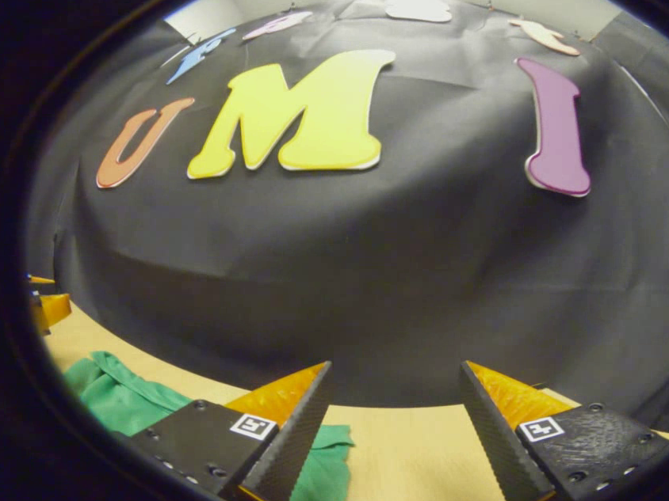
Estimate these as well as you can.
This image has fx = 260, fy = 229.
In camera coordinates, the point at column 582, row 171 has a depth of 22.6 cm.
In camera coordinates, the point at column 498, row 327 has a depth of 26.8 cm.
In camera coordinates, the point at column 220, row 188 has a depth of 35.3 cm.
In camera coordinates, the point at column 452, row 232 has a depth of 28.5 cm.
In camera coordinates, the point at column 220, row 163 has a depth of 36.3 cm.
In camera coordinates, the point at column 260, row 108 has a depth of 36.6 cm.
